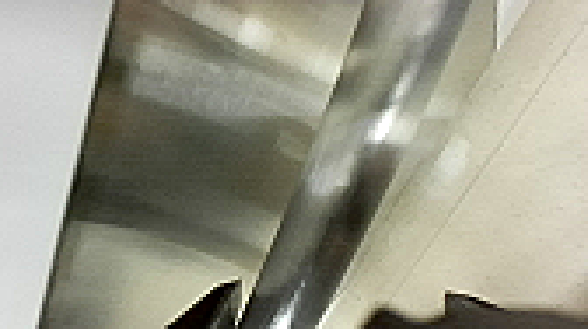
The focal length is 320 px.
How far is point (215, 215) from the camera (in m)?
0.248
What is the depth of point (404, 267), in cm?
82.4
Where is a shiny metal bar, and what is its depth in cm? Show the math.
Location: (407, 29)
Endpoints: (314, 148), (389, 178)
Size in the image = √((389 − 314)² + (178 − 148)²) = 81 px
Real size ≈ 3.2 cm
Depth = focal length × real size ÷ size in the image = 320 × 3.2 ÷ 81 = 12.6 cm
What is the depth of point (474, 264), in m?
0.756
